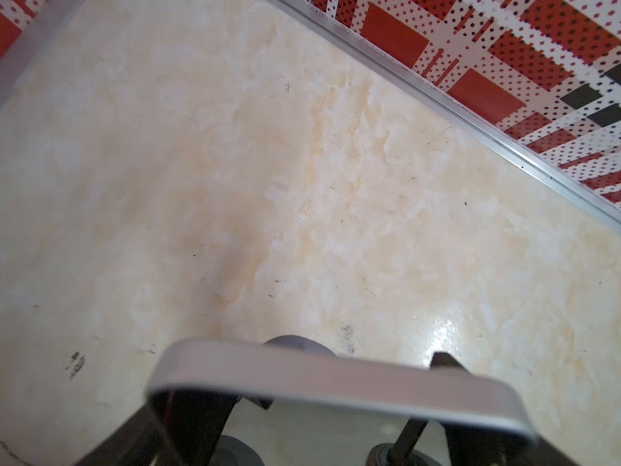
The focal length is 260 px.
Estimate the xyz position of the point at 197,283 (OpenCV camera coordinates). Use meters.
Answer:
(-0.084, 0.035, 0.198)

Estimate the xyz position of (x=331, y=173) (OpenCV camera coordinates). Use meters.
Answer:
(0.018, -0.046, 0.214)

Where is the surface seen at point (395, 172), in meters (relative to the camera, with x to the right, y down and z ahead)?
(0.074, -0.049, 0.220)

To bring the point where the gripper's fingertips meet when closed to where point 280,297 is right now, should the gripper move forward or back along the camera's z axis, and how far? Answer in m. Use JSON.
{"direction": "forward", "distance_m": 0.107}

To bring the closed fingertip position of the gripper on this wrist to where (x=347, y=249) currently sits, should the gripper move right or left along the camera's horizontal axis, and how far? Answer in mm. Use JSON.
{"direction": "right", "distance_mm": 28}

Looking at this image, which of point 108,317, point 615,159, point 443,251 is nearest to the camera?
point 108,317

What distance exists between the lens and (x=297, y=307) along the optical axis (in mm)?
203

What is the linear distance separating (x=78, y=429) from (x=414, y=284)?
258 mm

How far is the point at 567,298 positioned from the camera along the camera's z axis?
0.23m

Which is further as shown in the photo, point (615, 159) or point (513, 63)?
point (615, 159)

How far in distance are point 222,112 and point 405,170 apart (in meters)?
0.16

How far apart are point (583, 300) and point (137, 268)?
1.234 feet

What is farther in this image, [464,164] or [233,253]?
[464,164]

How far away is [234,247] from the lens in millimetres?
202

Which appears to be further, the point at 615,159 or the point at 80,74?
the point at 615,159

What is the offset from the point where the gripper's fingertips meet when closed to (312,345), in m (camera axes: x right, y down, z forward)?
(-0.001, 0.032, 0.105)

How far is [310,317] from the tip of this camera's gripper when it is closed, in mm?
109

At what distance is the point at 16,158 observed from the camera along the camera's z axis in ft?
0.64

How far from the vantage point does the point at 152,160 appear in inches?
7.97

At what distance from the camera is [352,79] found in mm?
223

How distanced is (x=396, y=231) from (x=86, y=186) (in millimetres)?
239

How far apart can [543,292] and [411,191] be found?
146 millimetres

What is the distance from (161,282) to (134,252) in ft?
0.09

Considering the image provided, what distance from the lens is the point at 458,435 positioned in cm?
7.5

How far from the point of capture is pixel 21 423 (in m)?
0.18

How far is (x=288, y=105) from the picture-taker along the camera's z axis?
21.6cm

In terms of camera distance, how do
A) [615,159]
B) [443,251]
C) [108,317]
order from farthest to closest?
[615,159], [443,251], [108,317]
